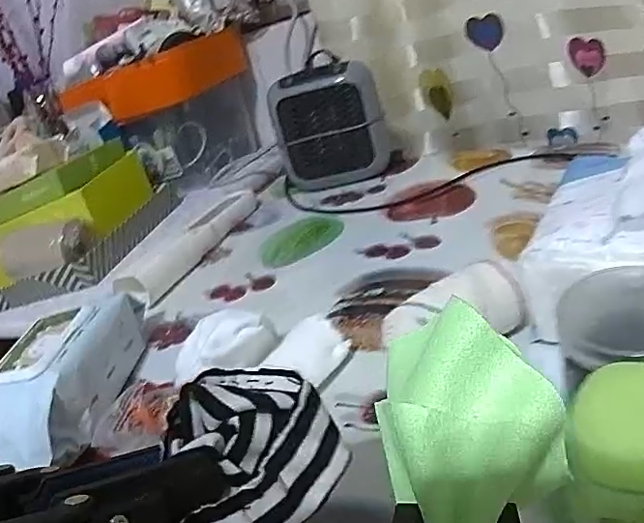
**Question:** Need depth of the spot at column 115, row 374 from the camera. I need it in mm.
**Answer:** The spot at column 115, row 374 sits about 413 millimeters away.

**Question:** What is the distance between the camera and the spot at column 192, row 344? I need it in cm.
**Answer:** About 34.5 centimeters from the camera.

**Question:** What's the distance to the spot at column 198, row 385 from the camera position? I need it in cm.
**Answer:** The depth is 18.0 centimeters.

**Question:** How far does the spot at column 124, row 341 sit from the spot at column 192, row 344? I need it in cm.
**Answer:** Around 11.7 centimeters, point to point.

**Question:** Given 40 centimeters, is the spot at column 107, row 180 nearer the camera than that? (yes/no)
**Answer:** no

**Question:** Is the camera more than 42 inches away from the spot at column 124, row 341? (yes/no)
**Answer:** no

